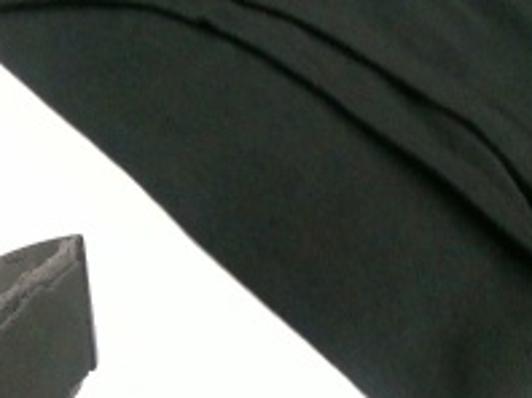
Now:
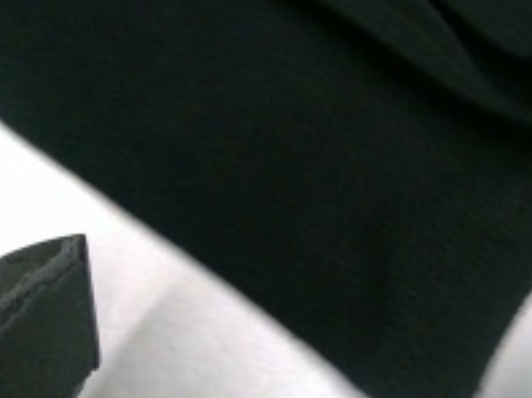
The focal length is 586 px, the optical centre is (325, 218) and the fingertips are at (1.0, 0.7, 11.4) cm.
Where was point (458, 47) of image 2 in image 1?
[529, 212]
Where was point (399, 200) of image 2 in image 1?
[478, 326]
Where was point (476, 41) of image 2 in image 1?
out of view
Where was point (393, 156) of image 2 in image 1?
[474, 290]
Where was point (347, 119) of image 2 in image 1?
[439, 257]
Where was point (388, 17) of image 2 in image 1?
[476, 181]
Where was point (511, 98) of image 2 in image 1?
out of view
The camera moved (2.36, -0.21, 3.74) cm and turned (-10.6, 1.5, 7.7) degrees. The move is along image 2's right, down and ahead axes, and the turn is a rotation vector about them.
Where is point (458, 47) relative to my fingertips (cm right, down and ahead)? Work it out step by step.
Same point in image 1: (529, 212)
Lens distortion: small
Corrected for the turn = (529, 212) rotated by (10.6, -1.5, -7.7) degrees = (506, 76)
Parallax in x = 506 - 458 = 48 px
Pixels from centre = 506 - 325 = 181 px
Depth = (focal length × move right - pixels from centre × move ahead) / parallax = (586 × 2.36 - 181 × 3.74) / 48 = (1382.96 - 676.94) / 48 = 706.02 / 48 = 14.7 cm
Right of the camera = (x - centre x) × depth / focal length = (458 - 325) × 14.7 / 586 = 3.3 cm
Down from the camera = (y - centre y) × depth / focal length = (47 - 218) × 14.7 / 586 = -4.3 cm
Offset = (right, down, depth) - fingertips = (3.3, -4.3, 14.7) - (1.0, 0.7, 11.4) = (2.3, -5.0, 3.3) cm
Is that point where the fingertips would close? no
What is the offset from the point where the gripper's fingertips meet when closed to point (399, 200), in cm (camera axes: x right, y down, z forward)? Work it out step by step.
Same point in image 1: (478, 326)
Lens distortion: small
Corrected for the turn = (478, 326) rotated by (10.6, -1.5, -7.7) degrees = (465, 196)
Parallax in x = 465 - 399 = 66 px
Pixels from centre = 465 - 325 = 140 px
Depth = (focal length × move right - pixels from centre × move ahead) / parallax = (586 × 2.36 - 140 × 3.74) / 66 = (1382.96 - 523.6) / 66 = 859.36 / 66 = 13.0 cm
Right of the camera = (x - centre x) × depth / focal length = (399 - 325) × 13.0 / 586 = 1.6 cm
Down from the camera = (y - centre y) × depth / focal length = (200 - 218) × 13.0 / 586 = -0.4 cm
Offset = (right, down, depth) - fingertips = (1.6, -0.4, 13.0) - (1.0, 0.7, 11.4) = (0.6, -1.1, 1.6) cm
Is that point where the fingertips would close? no
